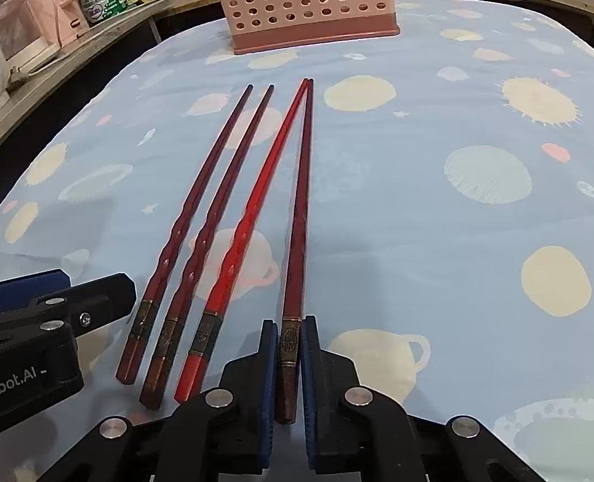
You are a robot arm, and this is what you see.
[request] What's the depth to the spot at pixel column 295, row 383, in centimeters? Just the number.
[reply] 11.5
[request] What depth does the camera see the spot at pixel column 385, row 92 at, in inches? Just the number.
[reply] 8.9
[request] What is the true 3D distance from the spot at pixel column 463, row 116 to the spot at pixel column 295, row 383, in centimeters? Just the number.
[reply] 18.6
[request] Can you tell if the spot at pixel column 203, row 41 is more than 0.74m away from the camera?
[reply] no
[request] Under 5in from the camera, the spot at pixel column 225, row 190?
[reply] no
